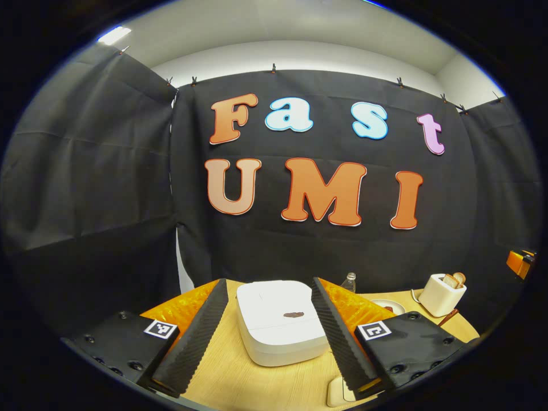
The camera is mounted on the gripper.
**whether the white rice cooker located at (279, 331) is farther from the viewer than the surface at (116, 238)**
No.

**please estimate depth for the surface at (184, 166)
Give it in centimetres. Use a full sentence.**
The camera is separated from the surface at (184, 166) by 95.3 centimetres.

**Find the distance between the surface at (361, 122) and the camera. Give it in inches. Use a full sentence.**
In this image, the depth of the surface at (361, 122) is roughly 28.2 inches.

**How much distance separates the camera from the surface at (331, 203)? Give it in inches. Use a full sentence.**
The z-distance from the camera to the surface at (331, 203) is 30.1 inches.

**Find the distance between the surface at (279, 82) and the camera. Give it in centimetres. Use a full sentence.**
From where the picture was taken, the surface at (279, 82) is about 78.8 centimetres away.

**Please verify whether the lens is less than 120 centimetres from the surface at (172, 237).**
Yes.

